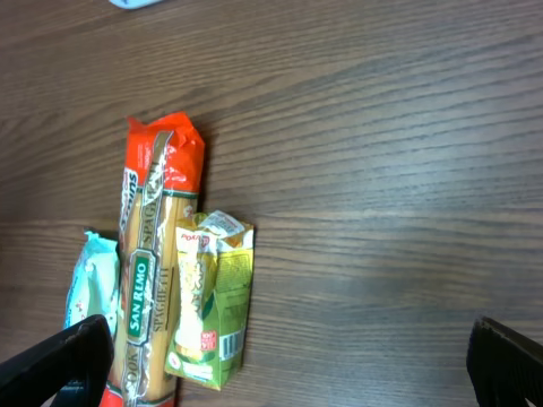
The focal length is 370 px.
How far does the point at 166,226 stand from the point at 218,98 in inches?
4.88

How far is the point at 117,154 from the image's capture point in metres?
0.378

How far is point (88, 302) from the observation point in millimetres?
329

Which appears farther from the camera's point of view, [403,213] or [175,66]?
[175,66]

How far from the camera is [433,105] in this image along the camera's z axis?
26.8 centimetres

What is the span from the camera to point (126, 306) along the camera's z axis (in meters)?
0.315

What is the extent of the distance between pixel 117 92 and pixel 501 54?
0.346 meters

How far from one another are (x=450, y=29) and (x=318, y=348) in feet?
0.878

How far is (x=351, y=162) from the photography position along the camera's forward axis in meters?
0.291

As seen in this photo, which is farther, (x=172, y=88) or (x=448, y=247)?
(x=172, y=88)

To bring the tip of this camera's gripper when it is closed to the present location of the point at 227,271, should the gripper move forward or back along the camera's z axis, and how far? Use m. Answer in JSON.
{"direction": "forward", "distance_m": 0.204}

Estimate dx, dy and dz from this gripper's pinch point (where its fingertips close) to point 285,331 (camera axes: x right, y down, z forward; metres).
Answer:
(0.008, 0.074, 0.214)

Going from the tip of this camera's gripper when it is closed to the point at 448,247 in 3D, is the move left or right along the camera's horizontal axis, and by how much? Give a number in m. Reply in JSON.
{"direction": "right", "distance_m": 0.126}

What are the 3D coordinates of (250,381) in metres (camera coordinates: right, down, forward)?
(-0.018, 0.155, 0.319)

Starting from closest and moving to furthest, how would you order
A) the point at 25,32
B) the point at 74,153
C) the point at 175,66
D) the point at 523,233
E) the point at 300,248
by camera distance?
the point at 523,233
the point at 300,248
the point at 175,66
the point at 74,153
the point at 25,32

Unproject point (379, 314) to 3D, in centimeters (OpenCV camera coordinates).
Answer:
(8.4, 8.6, 28.0)

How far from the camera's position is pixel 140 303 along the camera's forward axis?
1.019ft

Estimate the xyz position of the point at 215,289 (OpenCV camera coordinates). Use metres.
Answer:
(-0.043, 0.068, 0.290)

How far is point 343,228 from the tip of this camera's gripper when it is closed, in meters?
0.205

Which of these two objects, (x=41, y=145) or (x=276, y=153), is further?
(x=41, y=145)

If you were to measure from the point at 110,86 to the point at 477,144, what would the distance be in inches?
13.69

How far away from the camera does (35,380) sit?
7.0 cm

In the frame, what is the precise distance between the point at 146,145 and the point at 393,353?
26.1cm

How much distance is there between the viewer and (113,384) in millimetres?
325

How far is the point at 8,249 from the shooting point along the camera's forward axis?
1.423ft

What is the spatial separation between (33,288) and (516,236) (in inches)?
18.64

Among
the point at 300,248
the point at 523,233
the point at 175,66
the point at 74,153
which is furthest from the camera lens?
the point at 74,153
